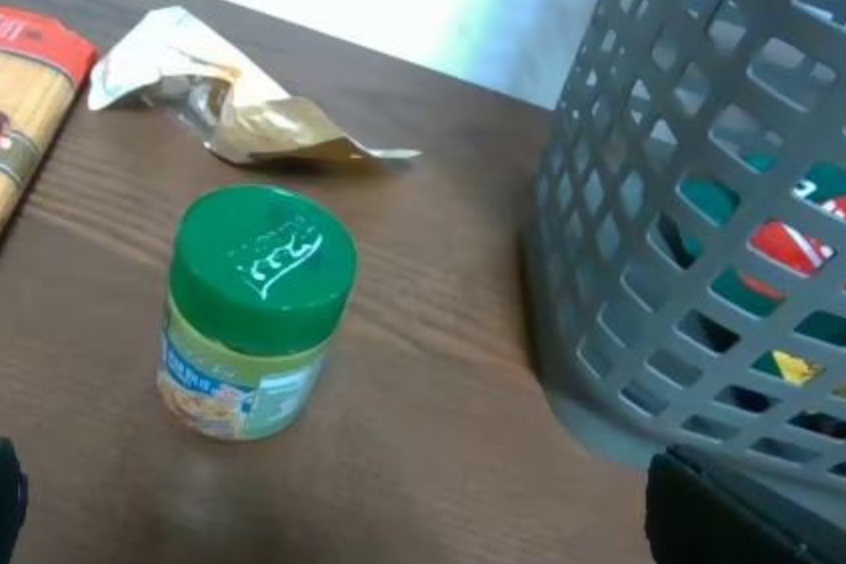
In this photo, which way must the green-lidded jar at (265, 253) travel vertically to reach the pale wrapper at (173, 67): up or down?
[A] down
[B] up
B

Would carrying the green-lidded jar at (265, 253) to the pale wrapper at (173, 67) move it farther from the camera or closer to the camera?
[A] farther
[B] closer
A

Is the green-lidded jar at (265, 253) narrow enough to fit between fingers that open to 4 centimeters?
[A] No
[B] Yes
A

